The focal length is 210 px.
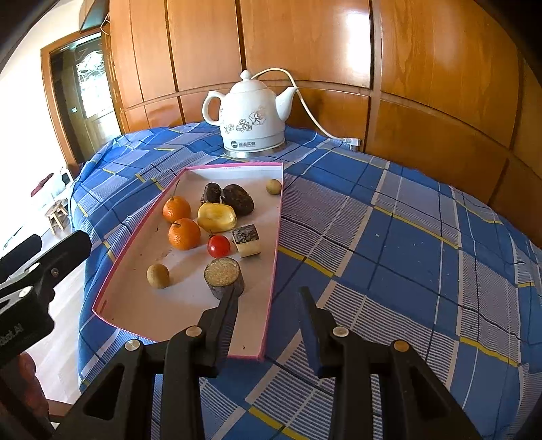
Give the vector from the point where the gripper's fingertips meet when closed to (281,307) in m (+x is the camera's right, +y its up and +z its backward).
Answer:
(0.013, -0.031, -0.062)

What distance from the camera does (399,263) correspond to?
22.1 centimetres

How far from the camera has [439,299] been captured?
17.7 centimetres

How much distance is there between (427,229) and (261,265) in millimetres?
264

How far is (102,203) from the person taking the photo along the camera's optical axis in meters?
0.348

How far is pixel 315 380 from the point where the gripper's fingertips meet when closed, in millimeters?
92

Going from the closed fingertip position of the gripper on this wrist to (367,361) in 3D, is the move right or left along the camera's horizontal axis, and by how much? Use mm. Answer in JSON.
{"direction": "right", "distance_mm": 34}

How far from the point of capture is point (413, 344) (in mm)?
148

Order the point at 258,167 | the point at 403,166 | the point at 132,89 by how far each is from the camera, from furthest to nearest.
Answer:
the point at 132,89 > the point at 403,166 > the point at 258,167

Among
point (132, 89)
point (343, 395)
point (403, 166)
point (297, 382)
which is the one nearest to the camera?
point (343, 395)

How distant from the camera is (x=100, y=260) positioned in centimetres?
25.6

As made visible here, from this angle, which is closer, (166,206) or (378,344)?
(378,344)

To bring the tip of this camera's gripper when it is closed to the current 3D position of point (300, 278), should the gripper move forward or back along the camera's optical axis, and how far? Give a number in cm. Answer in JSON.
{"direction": "forward", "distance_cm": 8.5}

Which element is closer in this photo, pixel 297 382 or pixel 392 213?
pixel 297 382

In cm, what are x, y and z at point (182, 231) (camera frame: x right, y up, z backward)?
(-9.6, 0.6, -22.5)

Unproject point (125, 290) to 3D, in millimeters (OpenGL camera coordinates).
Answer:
(-172, -66, -206)

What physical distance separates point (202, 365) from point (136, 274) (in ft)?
0.709

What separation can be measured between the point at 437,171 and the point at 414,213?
22.5 cm

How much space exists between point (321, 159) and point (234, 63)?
445 millimetres

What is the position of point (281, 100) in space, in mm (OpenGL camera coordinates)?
(32, 289, -373)

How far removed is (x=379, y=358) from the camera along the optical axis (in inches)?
2.46

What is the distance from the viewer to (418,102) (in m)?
0.295

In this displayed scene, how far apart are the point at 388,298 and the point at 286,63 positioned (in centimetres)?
57.9

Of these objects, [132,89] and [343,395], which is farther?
[132,89]

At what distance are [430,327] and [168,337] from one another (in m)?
0.270

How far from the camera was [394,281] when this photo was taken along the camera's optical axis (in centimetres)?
20.4

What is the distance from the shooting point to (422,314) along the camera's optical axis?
0.169 metres
